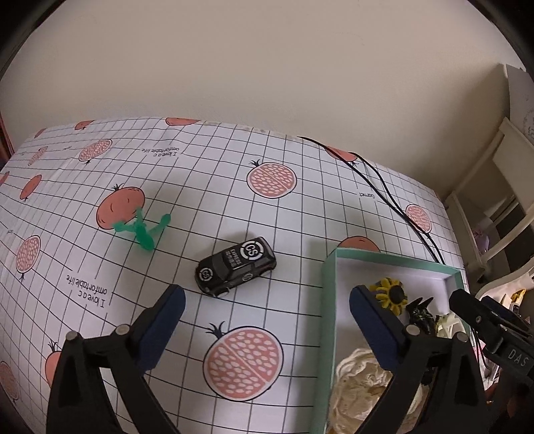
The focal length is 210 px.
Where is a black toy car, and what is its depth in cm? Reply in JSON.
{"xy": [240, 262], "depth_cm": 16.2}
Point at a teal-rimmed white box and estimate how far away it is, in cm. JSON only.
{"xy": [423, 270], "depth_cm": 20.4}
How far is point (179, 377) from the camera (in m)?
0.125
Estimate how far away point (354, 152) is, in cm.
37.1
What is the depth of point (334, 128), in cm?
34.1
